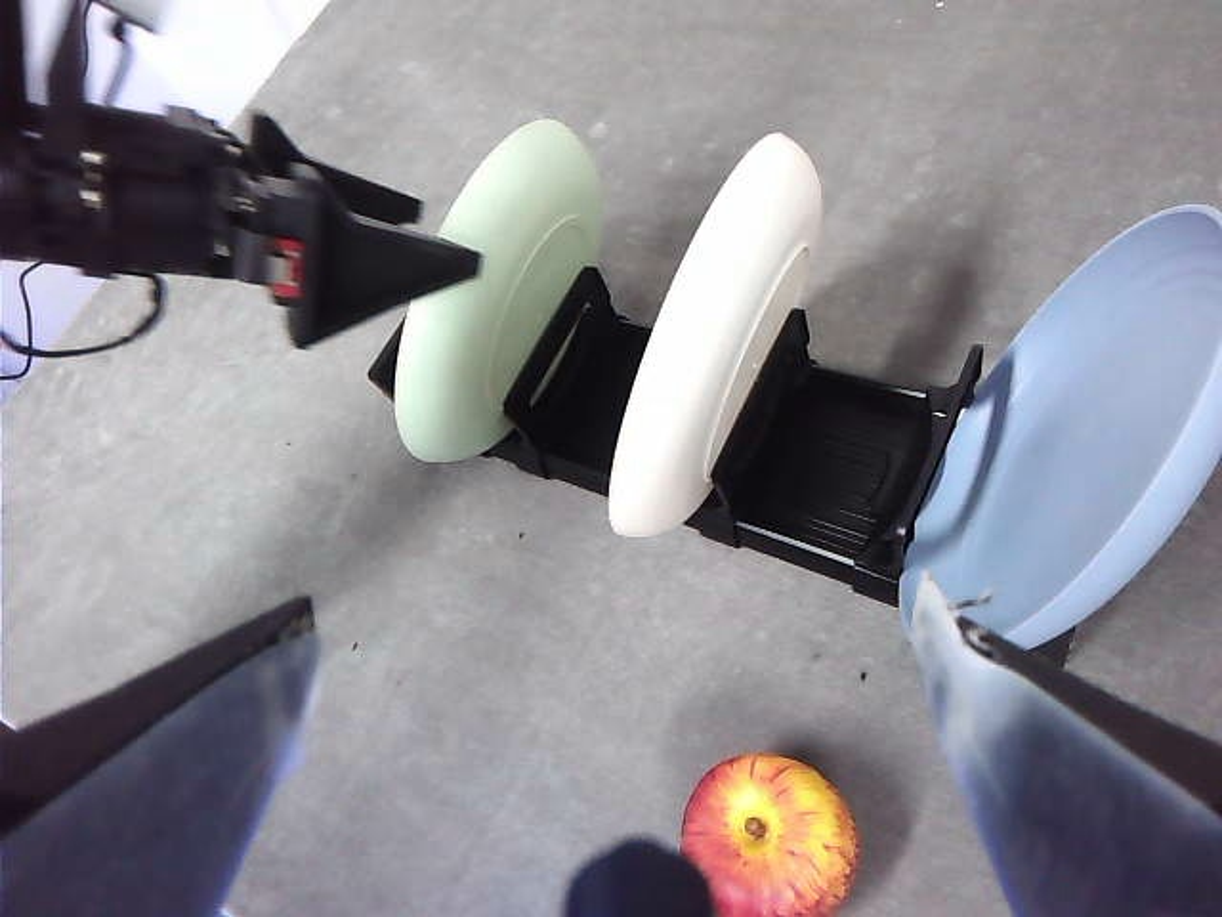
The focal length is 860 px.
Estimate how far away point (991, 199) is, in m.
0.525
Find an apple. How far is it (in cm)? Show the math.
Pixel: (772, 835)
Opposite edges: (682, 834), (856, 834)
Size in pixels = 856 - 682 = 174 px
Real size ~ 7.0 cm
Distance from the camera = focal length * real size / size in pixels = 860 * 7.0 / 174 = 34.6 cm
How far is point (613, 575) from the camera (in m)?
0.491
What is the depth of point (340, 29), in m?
0.892
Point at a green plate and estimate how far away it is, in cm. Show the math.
Pixel: (505, 287)
Opposite edges: (412, 454), (572, 134)
Size in pixels = sqrt((572 - 412)**2 + (454 - 134)**2) = 358 px
Real size ~ 18.2 cm
Distance from the camera = focal length * real size / size in pixels = 860 * 18.2 / 358 = 43.7 cm
